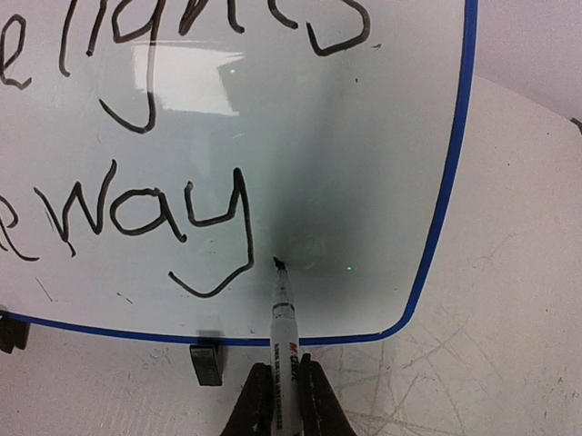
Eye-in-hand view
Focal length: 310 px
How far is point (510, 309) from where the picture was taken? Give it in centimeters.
19.7 centimeters
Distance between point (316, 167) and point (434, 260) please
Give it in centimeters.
14.9 centimeters
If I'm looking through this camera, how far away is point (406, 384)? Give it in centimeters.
17.2 centimeters
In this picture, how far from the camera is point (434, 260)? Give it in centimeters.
21.8 centimeters
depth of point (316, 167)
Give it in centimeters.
12.1 centimeters
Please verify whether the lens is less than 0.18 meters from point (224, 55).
yep
